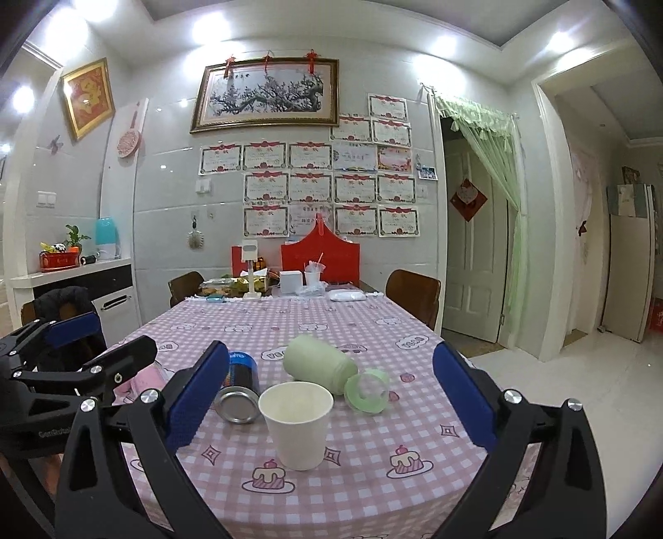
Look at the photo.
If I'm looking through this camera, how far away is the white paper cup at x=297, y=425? ~196 millimeters
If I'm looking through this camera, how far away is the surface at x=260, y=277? ~1117 millimeters
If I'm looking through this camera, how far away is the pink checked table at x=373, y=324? ~699 millimeters
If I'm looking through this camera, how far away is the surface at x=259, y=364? ~468 millimeters
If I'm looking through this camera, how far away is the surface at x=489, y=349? ~1903 millimeters
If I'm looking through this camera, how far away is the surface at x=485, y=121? ~1507 millimeters
